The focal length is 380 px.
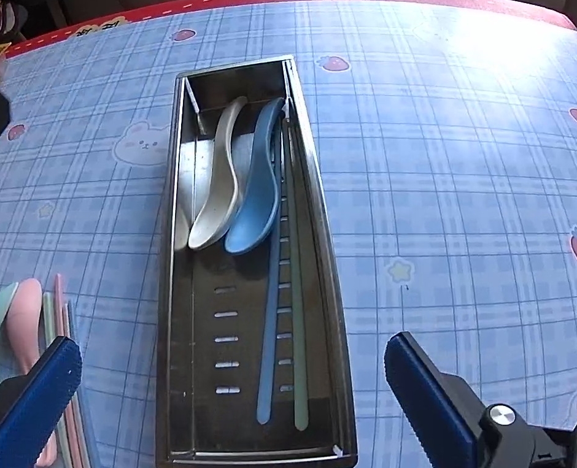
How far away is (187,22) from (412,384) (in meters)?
0.451

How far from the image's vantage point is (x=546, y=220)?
245 millimetres

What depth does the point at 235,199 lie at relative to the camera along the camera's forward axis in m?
0.244

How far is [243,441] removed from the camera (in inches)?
7.57

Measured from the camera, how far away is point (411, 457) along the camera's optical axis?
7.18 inches

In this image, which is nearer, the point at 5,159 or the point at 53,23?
the point at 5,159

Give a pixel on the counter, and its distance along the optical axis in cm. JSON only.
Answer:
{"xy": [508, 188], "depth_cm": 25.9}

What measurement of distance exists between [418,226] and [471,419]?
0.623 ft

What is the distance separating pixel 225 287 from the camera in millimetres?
238

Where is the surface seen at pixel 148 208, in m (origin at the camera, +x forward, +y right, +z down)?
(0.272, -0.105, -0.020)

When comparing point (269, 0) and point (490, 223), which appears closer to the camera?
point (490, 223)

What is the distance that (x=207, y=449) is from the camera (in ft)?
0.624

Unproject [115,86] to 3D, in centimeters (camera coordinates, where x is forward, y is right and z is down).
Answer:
(34.9, -18.0, -15.8)

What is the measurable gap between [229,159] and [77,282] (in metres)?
0.145

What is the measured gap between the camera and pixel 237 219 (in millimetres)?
243

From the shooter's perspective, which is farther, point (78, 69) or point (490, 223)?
point (78, 69)

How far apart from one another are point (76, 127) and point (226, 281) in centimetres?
23.6

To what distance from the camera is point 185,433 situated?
183 millimetres
